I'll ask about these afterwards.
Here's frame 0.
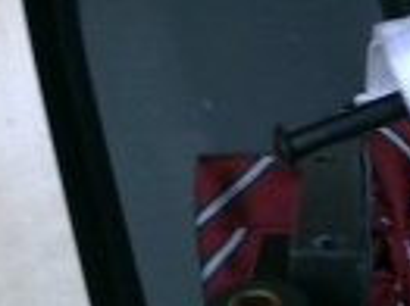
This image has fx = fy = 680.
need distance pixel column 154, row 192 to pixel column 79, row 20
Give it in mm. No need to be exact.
They're about 84 mm apart.
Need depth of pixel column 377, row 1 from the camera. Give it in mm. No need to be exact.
Roughly 291 mm.
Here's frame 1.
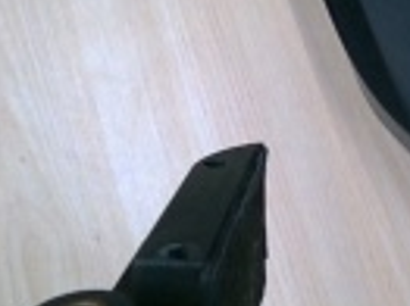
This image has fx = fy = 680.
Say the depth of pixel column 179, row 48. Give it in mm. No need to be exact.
Roughly 256 mm from the viewpoint.
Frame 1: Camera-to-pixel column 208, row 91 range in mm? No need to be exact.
It's about 248 mm away.
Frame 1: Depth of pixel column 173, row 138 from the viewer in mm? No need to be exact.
Roughly 249 mm.
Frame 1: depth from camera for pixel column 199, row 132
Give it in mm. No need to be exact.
246 mm or so.
